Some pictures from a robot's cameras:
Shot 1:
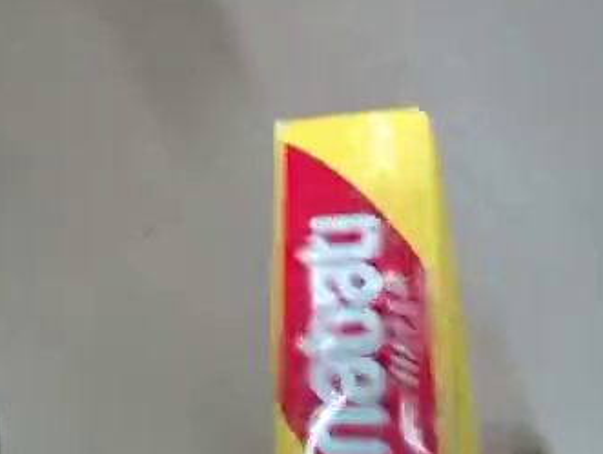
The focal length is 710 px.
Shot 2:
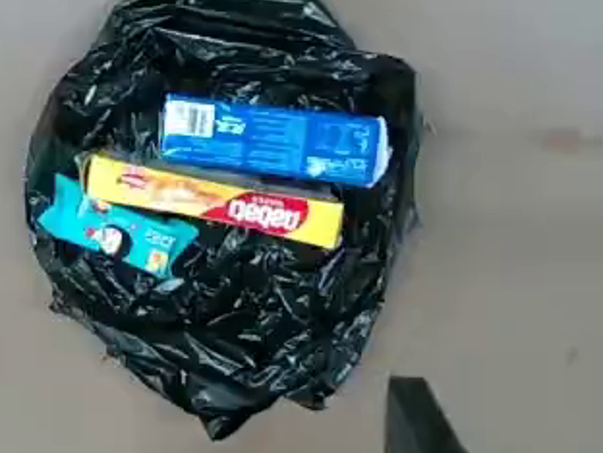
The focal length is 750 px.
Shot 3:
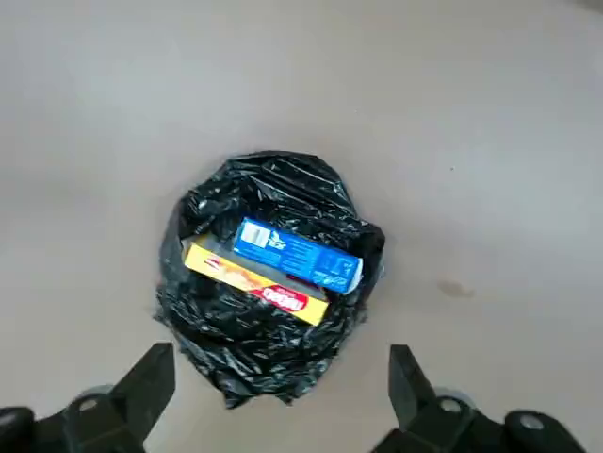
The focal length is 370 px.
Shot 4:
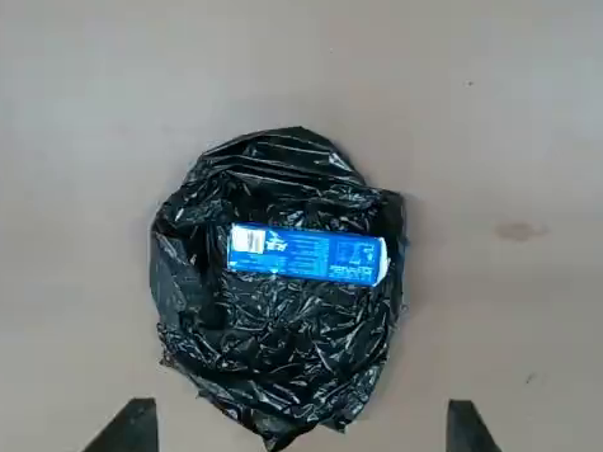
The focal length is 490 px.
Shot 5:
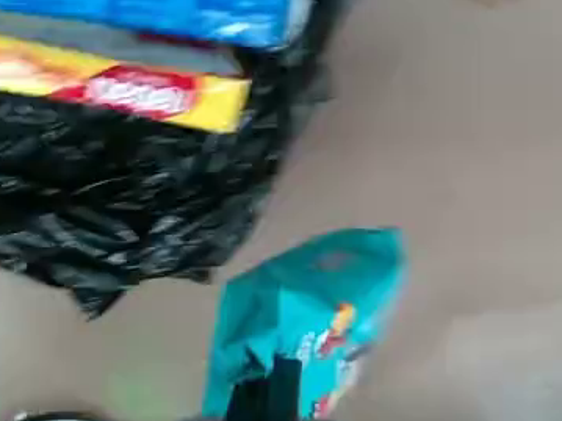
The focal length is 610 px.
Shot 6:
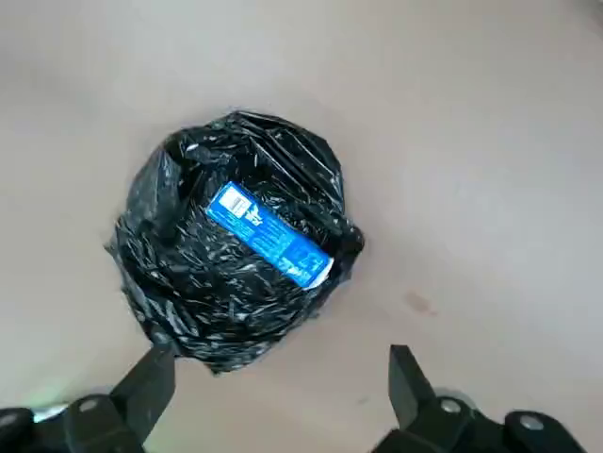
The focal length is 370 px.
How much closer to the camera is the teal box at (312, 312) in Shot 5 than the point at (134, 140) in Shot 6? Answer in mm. 360 mm
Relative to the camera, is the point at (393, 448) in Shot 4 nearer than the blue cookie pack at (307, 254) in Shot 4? No
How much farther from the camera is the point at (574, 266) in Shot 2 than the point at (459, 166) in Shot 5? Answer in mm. 162 mm
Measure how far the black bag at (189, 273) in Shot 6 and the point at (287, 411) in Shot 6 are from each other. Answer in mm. Around 306 mm
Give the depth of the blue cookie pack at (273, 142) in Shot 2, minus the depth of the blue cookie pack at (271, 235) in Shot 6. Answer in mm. 117 mm
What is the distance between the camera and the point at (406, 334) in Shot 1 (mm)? Around 156 mm
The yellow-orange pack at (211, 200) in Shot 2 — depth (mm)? Around 577 mm
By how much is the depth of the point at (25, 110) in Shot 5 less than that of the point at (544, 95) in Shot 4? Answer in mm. 164 mm
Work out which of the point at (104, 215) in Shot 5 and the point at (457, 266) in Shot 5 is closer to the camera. The point at (104, 215) in Shot 5
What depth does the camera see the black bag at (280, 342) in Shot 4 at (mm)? Around 649 mm
